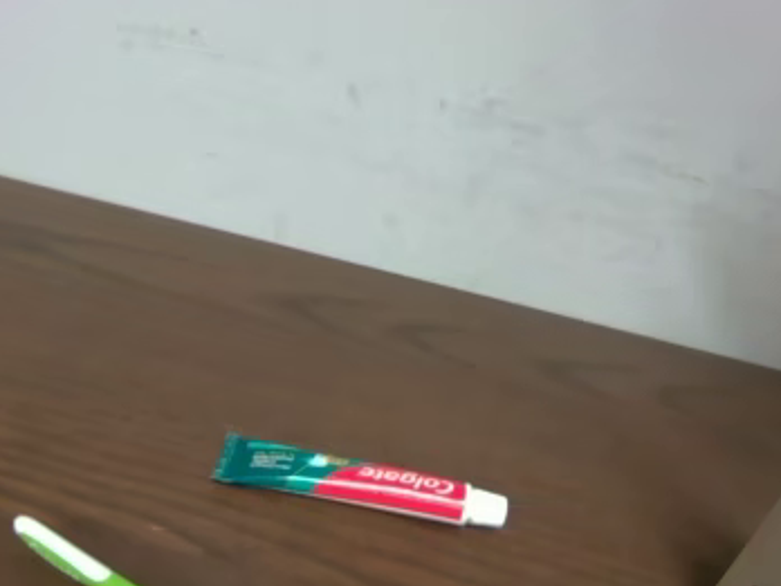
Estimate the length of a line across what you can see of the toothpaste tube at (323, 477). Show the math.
Physical size ≈ 14.7 cm
Endpoints: (219, 456), (505, 515)
Size in pixels = √((505 - 219)² + (515 - 456)²) = 292 px
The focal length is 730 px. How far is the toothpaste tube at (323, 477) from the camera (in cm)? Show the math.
Distance = focal length × physical size / size in pixels = 730 × 14.7 / 292 = 36.8 cm
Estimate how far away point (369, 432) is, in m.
0.425
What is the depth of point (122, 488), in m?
0.340
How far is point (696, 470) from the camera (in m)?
0.475
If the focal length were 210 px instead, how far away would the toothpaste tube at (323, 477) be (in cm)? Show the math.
Distance = focal length × physical size / size in pixels = 210 × 14.7 / 292 = 10.6 cm
